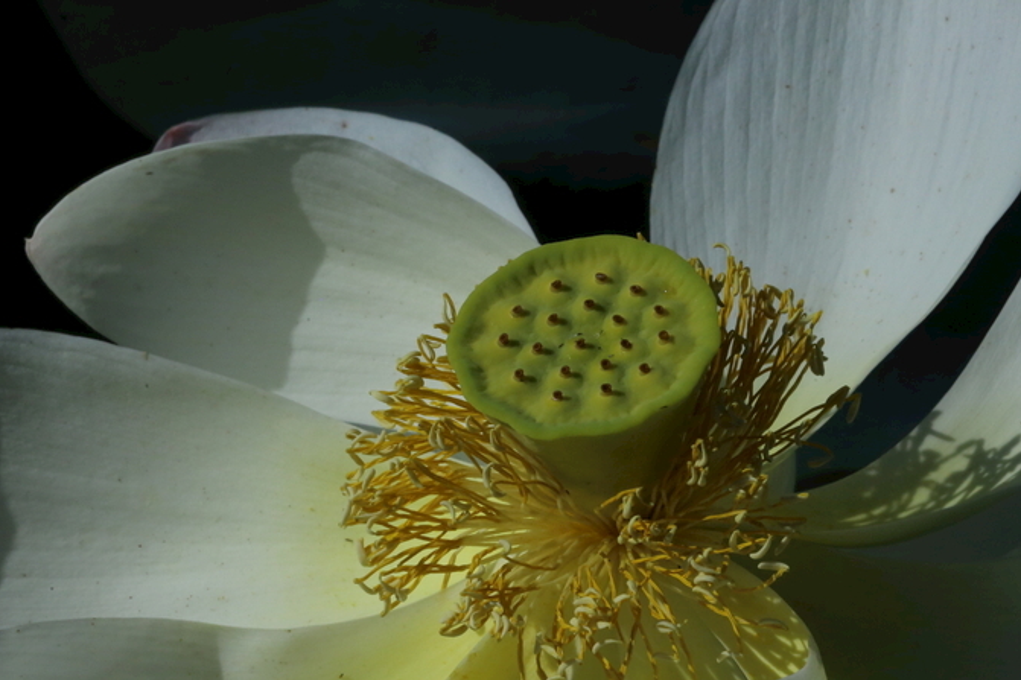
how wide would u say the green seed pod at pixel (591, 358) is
3.2 cm

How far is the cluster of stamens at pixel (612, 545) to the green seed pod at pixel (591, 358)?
2.7 cm

